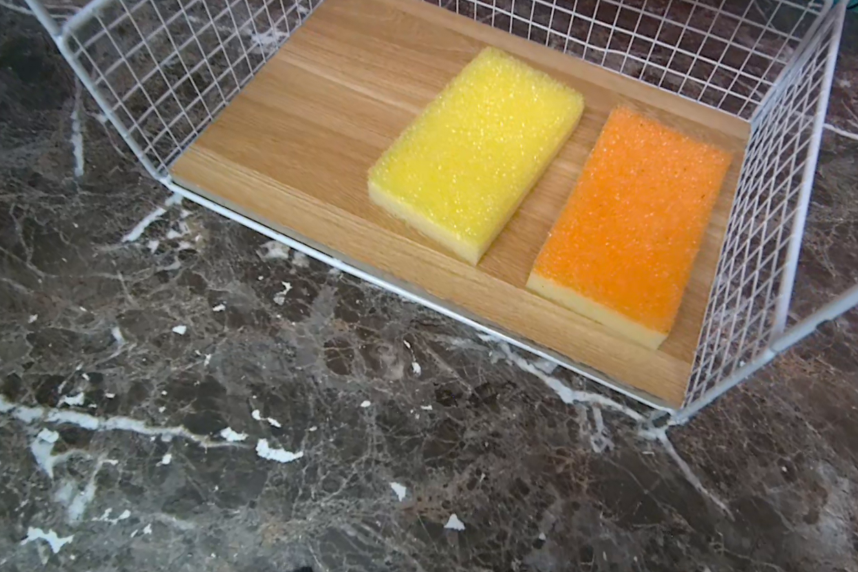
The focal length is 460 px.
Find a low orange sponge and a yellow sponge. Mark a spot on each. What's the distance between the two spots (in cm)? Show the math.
Low orange sponge: pixel (617, 255), depth: about 22.5 cm
Yellow sponge: pixel (456, 174), depth: about 23.8 cm
Offset across the image: about 8.9 cm
Depth offset = 23.8 - 22.5 = 1.3 cm
Total distance = sqrt(offset across the image^2 + depth offset^2) = sqrt(8.9^2 + 1.3^2) = 9.0 cm
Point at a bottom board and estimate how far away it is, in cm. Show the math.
Pixel: (282, 157)
Opposite edges: (265, 65), (714, 268)
Size in the image = sqrt((714 - 265)^2 + (268 - 65)^2) = 493 px
True size: about 28.9 cm
Depth = focal length * true size / size in the image = 460 * 28.9 / 493 = 27.0 cm
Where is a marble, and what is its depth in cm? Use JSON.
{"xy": [80, 343], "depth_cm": 22.5}
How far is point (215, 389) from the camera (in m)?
0.221
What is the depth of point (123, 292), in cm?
23.7
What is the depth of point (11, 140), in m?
0.269
